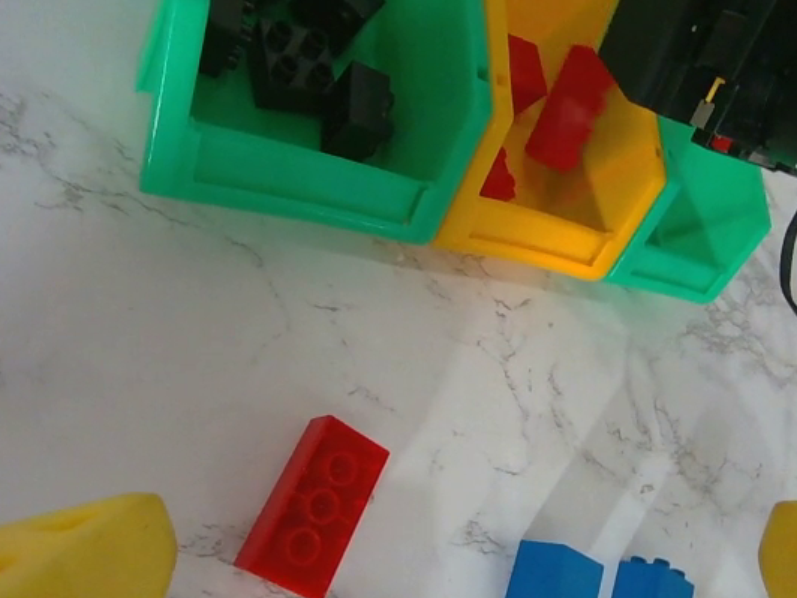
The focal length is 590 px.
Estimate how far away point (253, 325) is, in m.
0.244
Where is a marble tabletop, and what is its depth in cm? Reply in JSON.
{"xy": [165, 364], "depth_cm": 22.0}
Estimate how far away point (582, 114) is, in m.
0.336
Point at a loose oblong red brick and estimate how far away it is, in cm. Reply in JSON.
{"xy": [315, 505], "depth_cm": 22.5}
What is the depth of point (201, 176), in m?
0.206
